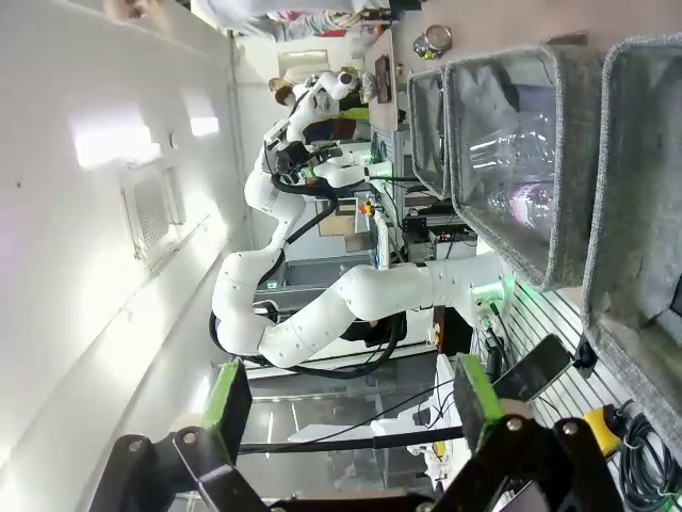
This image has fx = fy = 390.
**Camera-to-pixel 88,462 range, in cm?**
161 cm

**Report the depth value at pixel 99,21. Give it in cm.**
187 cm

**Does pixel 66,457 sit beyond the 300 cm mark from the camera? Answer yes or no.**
No

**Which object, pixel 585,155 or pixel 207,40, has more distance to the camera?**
Pixel 207,40

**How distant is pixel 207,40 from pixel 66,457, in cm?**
450 cm

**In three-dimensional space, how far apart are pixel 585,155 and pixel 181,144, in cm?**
367 cm

